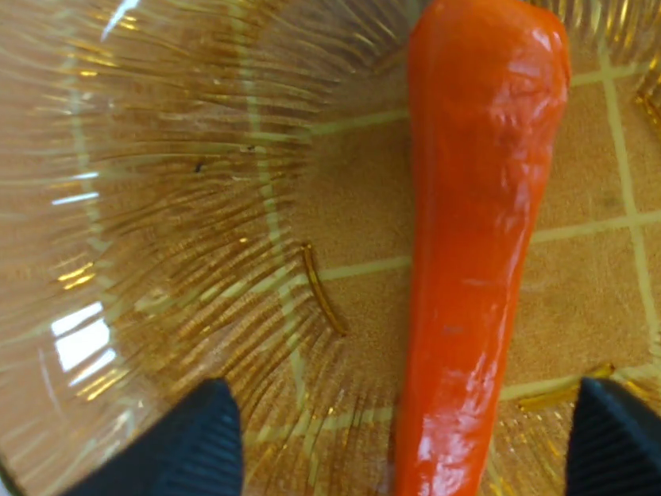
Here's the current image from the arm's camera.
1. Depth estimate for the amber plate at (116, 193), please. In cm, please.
Somewhere near 19.0 cm.
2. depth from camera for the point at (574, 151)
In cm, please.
Around 18.4 cm.
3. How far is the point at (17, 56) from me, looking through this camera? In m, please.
It's about 0.168 m away.
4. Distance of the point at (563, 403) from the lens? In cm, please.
I'd say 18.3 cm.
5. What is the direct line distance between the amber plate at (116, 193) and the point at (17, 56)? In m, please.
0.039 m or so.
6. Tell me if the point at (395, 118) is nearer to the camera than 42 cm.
Yep.
